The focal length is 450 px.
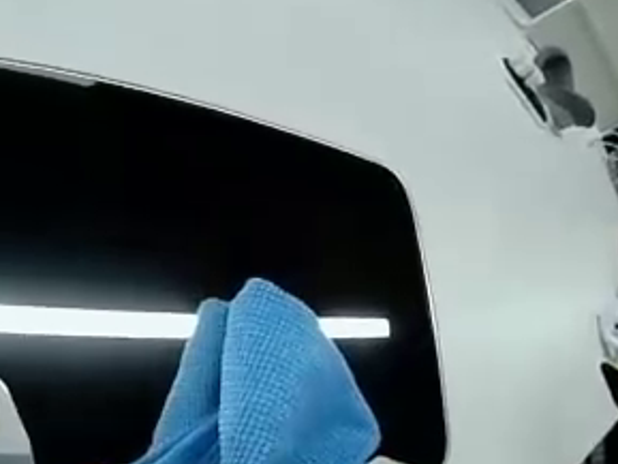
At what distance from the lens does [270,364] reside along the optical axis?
12.9cm

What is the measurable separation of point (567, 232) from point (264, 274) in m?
0.50

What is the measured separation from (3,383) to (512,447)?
0.30 metres

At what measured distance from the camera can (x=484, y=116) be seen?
16.69 inches

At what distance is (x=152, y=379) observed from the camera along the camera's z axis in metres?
0.13

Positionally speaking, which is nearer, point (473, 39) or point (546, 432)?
point (546, 432)

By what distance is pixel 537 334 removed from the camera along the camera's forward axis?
13.57 inches

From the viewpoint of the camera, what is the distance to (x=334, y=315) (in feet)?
0.61

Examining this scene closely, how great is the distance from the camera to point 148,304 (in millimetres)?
135

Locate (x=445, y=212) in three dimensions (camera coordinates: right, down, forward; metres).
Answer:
(0.090, -0.014, 0.288)

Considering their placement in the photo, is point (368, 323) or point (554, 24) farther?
point (554, 24)

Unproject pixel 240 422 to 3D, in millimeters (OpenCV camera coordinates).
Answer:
(-18, 52, 115)

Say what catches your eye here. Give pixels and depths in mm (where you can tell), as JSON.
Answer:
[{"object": "blue cleaning cloth", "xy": [261, 383], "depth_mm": 124}, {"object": "mirror", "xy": [133, 202]}]

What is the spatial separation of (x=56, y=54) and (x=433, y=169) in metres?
0.23

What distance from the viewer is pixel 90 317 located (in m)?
0.12

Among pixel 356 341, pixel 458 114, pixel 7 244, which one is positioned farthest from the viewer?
pixel 458 114

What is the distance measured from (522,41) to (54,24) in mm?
985

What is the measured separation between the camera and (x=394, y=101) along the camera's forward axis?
11.70 inches
